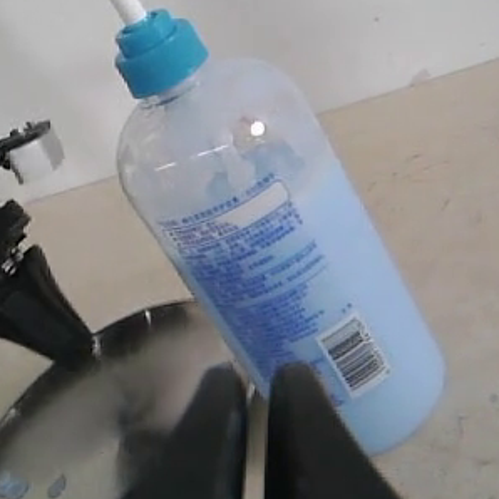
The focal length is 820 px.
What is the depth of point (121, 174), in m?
0.344
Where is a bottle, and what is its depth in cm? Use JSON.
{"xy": [265, 241], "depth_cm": 32.8}
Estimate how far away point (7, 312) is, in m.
0.508
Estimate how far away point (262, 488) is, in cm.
11.1
